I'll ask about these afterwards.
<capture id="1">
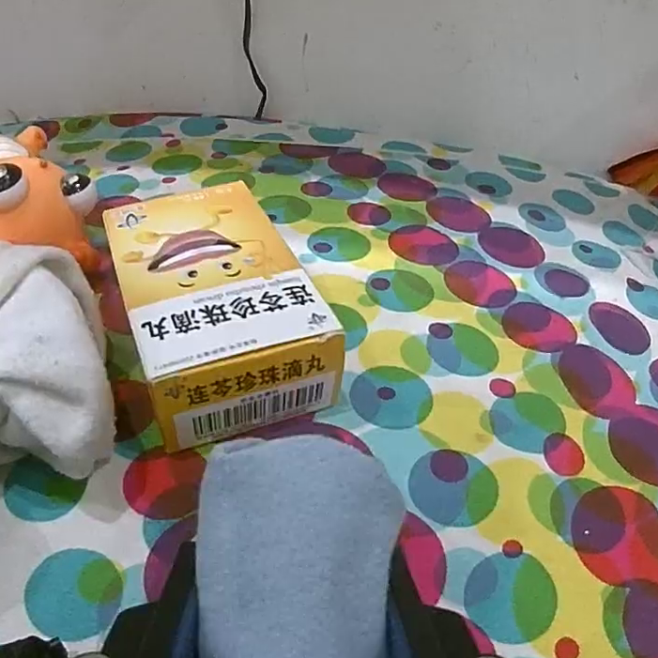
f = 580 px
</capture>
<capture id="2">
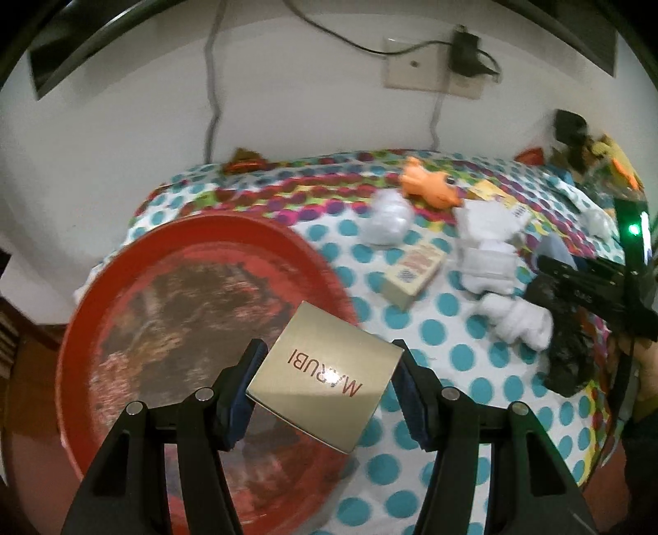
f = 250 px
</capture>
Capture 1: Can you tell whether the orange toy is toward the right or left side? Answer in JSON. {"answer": "left"}
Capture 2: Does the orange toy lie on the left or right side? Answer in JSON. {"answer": "right"}
